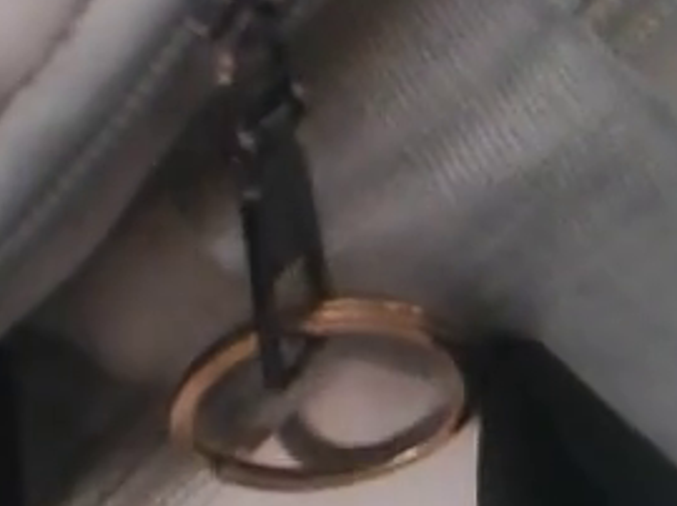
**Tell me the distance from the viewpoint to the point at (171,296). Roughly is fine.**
11 centimetres from the camera.

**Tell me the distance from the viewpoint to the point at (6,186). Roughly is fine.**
9 centimetres from the camera.

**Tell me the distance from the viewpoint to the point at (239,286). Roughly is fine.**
11 centimetres from the camera.

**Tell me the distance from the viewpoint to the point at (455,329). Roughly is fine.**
12 centimetres from the camera.

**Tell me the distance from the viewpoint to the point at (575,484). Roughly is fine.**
10 centimetres from the camera.

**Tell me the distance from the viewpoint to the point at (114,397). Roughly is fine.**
12 centimetres from the camera.

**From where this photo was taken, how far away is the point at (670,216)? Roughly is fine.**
The depth is 11 centimetres.

